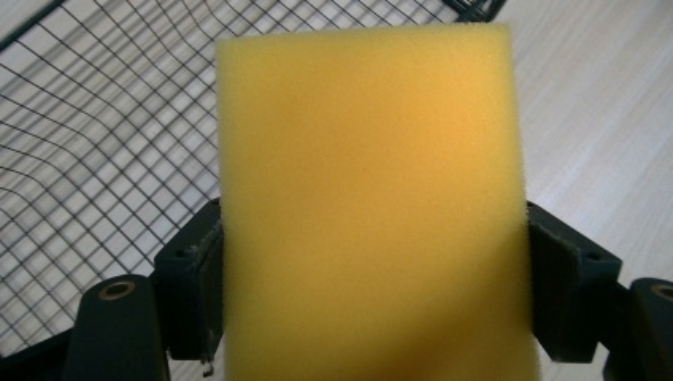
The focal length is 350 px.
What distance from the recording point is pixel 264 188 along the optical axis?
7.3 centimetres

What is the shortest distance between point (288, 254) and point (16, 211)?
0.780ft

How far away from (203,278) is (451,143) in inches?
2.24

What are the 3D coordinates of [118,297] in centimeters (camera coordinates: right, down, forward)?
(-3.9, 1.9, 6.1)

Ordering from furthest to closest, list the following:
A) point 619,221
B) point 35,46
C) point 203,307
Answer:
1. point 35,46
2. point 619,221
3. point 203,307

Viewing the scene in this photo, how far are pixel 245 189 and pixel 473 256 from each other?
0.051 metres

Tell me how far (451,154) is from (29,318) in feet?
0.848

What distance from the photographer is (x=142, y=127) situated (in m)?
0.224

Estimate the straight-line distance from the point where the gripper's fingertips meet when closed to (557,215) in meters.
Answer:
0.165

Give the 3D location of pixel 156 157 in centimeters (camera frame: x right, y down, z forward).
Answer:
(-11.6, -2.1, 22.1)

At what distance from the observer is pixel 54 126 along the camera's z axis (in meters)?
0.224

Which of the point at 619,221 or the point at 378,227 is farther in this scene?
the point at 619,221

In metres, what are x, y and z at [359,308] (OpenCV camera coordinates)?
(0.005, 0.025, 0.072)

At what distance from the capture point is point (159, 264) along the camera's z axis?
65 mm

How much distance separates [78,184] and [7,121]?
0.220ft

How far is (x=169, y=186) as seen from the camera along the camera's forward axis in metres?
0.217

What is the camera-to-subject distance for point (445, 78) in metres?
0.071

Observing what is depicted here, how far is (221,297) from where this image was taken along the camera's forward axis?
0.076m

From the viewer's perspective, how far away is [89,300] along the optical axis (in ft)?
0.198

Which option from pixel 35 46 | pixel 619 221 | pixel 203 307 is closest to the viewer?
pixel 203 307

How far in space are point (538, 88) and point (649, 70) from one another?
3.06 inches

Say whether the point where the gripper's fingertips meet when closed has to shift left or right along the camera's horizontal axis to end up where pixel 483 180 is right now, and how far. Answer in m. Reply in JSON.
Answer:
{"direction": "right", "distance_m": 0.022}

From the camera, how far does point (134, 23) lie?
0.237 metres

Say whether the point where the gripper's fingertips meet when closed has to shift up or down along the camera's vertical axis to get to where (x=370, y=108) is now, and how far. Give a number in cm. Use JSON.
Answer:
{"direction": "up", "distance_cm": 2.4}

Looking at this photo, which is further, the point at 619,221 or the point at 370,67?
the point at 619,221

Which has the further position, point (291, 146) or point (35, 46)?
point (35, 46)

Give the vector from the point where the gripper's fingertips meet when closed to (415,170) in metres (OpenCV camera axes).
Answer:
(0.007, -0.012, -0.042)
